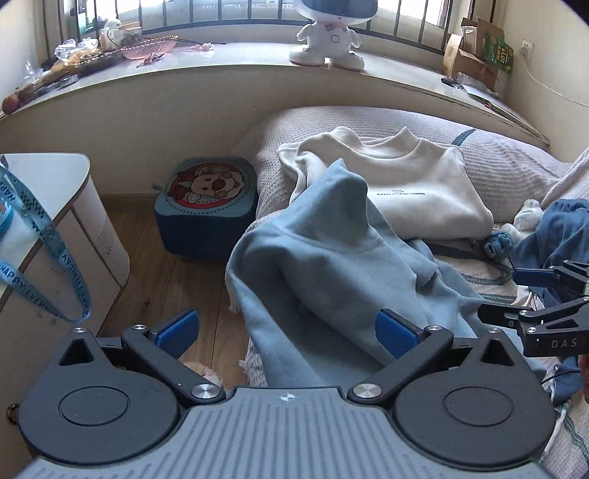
At what distance from the camera does the light blue sweatshirt seen at (312, 265) appear? Answer in centimetres. Reply in plain English.
It's 24.7 cm away.
Tell me how far into the scene the bear-print stool seen at (207, 198) sits, measured from the camera. Answer in centimetres. Reply in plain English.
Looks like 64.7 cm.
Checking: how far is the light blue sweatshirt seen at (312, 265) from the folded cream sweatshirt seen at (416, 184)? Answer in centimetres. Reply in plain English.
The distance is about 25.1 cm.
Depth estimate for the point at (180, 207), please. Answer in centimetres. Reply in plain English.
Depth: 62.0 cm.
The point at (195, 241) — depth? Answer in centimetres. Reply in plain English.
Around 67.1 cm.
What's the range from the camera to the folded cream sweatshirt seen at (416, 184)? Answer in centimetres. Reply in plain English.
Roughly 38.3 cm from the viewpoint.
Who's closer to the camera, the point at (326, 353) or the point at (360, 58)? Reply in plain English.
The point at (326, 353) is closest.
Order the point at (227, 230) and the point at (238, 21) by distance to the camera: which is closest? Reply in plain English.
The point at (227, 230) sits closer.
